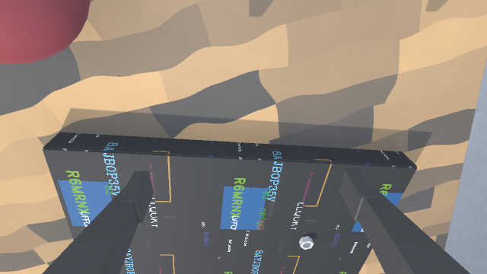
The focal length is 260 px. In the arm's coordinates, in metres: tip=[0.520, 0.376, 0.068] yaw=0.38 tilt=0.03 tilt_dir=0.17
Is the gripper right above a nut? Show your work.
Nut: at (306, 243)
Going straight down, the gripper lands at: (239, 113)
Error right in the picture ≈ 0.055 m
Error up in the picture ≈ -0.111 m
Picture right, in the arm's axes = (cos(yaw), sin(yaw)) = (cos(0.38), sin(0.38)) = (0.929, 0.371)
Picture up, in the arm's axes = (-sin(yaw), cos(yaw)) = (-0.371, 0.929)
Move = error right × picture right + error up × picture up = 0.055 × (0.929, 0.371) + (-0.111) × (-0.371, 0.929) = (0.092, -0.083) m
Target = tip + move = (0.520, 0.376) + (0.092, -0.083) = (0.612, 0.293) m
Distance to move = √(0.092² + (-0.083)²) = 0.124 m
Lined up (within 0.02 m)? 0.124 ≥ 0.02, so no
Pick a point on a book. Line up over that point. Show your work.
Book: at (226, 201)
Going straight down, the gripper lands at: (239, 113)
Error right in the picture ≈ -0.011 m
Error up in the picture ≈ -0.060 m
Picture right, in the arm's axes = (cos(yaw), sin(yaw)) = (cos(0.38), sin(0.38)) = (0.929, 0.371)
Picture up, in the arm's axes = (-sin(yaw), cos(yaw)) = (-0.371, 0.929)
Move = error right × picture right + error up × picture up = -0.011 × (0.929, 0.371) + (-0.060) × (-0.371, 0.929) = (0.012, -0.060) m
Target = tip + move = (0.520, 0.376) + (0.012, -0.060) = (0.532, 0.316) m
Distance to move = √(0.012² + (-0.060)²) = 0.061 m
Lined up to begin with (within 0.02 m)? 0.061 ≥ 0.02, so no
